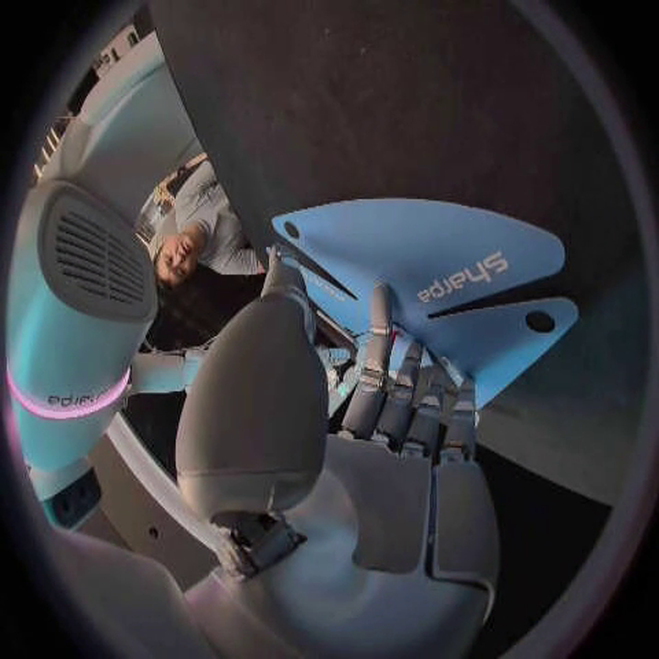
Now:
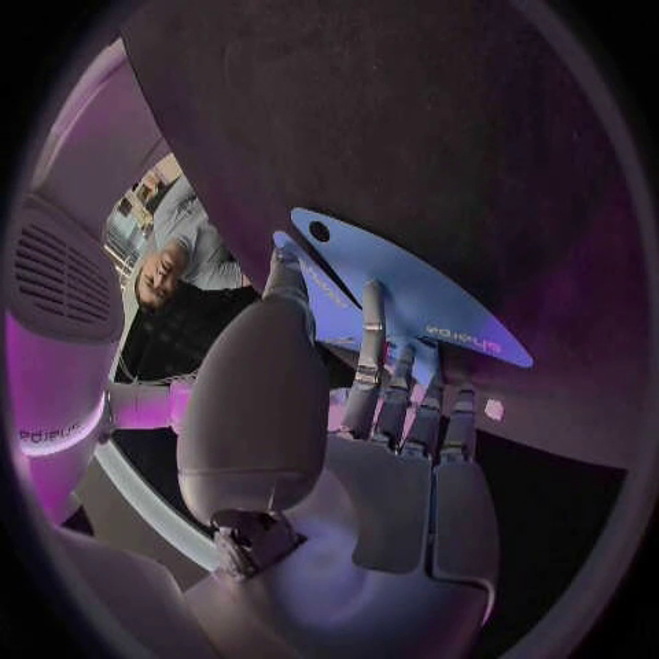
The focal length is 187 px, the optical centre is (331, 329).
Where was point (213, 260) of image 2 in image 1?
[230, 245]
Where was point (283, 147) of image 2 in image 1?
[313, 198]
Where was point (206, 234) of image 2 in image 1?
[226, 220]
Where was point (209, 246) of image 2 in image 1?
[228, 232]
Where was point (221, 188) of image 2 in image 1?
[254, 202]
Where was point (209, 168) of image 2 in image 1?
[245, 184]
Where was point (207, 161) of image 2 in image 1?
[244, 179]
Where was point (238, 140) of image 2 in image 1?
[275, 178]
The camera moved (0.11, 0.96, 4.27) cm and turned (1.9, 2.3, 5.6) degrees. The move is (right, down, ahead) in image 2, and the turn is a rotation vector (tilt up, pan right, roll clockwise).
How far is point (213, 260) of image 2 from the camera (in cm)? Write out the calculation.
Match in image 1: (230, 245)
Lens distortion: too large to triangulate
Estimated depth ~ 75.6 cm
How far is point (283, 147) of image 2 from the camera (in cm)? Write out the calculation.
Match in image 1: (313, 198)
Lens distortion: too large to triangulate
Estimated depth ~ 8.2 cm
